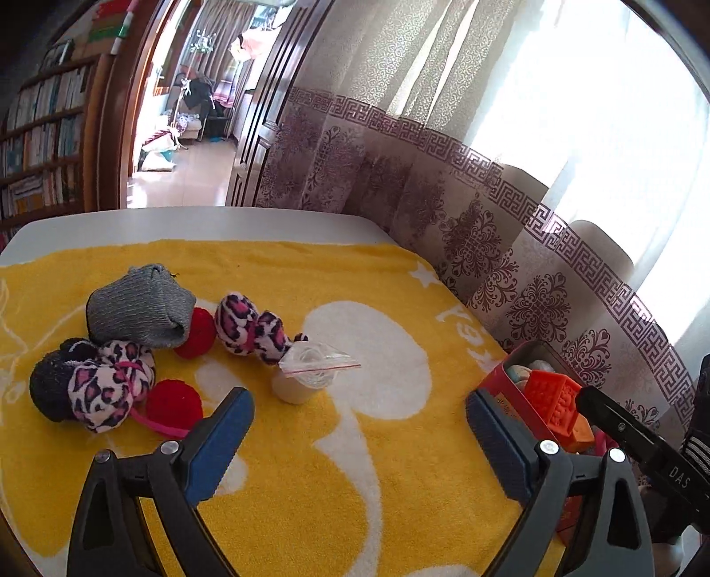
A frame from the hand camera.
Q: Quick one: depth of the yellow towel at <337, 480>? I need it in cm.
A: 16.7cm
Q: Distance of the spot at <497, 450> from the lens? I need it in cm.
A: 7.8cm
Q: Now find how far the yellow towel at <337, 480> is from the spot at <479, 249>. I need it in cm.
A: 46.9cm
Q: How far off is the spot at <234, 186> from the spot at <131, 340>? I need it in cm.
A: 150.4cm
